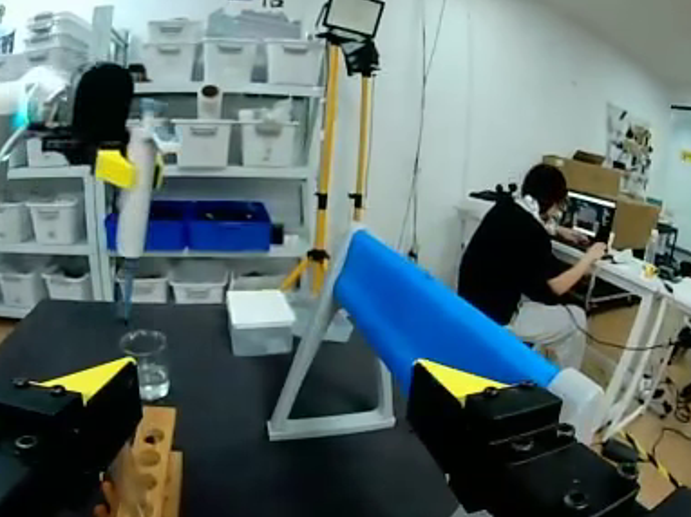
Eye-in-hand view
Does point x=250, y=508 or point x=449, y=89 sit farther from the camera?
Point x=449, y=89
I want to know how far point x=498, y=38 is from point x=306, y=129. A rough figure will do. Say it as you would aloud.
One hundred eighty-five centimetres
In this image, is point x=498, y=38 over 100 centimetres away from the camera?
Yep
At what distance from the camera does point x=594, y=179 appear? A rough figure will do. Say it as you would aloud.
Two hundred ninety-one centimetres
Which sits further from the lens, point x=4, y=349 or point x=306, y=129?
Point x=306, y=129
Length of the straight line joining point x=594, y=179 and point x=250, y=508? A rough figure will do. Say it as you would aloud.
Three hundred sixty-four centimetres
